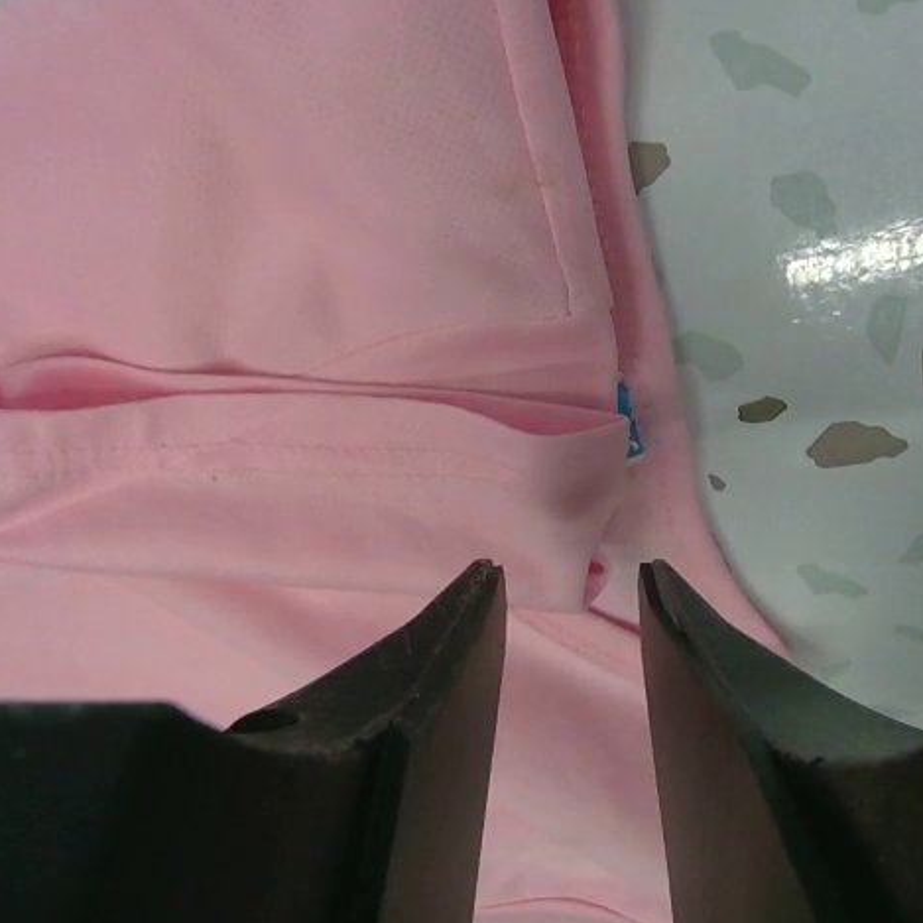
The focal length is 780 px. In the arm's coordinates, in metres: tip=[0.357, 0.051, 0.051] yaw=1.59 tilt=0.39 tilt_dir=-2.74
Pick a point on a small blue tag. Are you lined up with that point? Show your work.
Small blue tag: at (624, 390)
Where the gripper would land: (588, 502)
Offset right in the picture ≈ 0.006 m
Offset up in the picture ≈ 0.023 m
Picture right, in the arm's axes = (cos(yaw), sin(yaw)) = (cos(1.59), sin(1.59)) = (-0.019, 1.000)
Picture up, in the arm's axes = (-sin(yaw), cos(yaw)) = (-1.000, -0.019)
Move = offset right · picture right + offset up · picture up = 0.006 · (-0.019, 1.000) + 0.023 · (-1.000, -0.019) = (-0.023, 0.006) m
New position = tip + move = (0.357, 0.051) + (-0.023, 0.006) = (0.334, 0.057) m
Length of the move = √((-0.023)² + 0.006²) = 0.024 m
Lined up (within 0.02 m)? 0.024 ≥ 0.02, so no
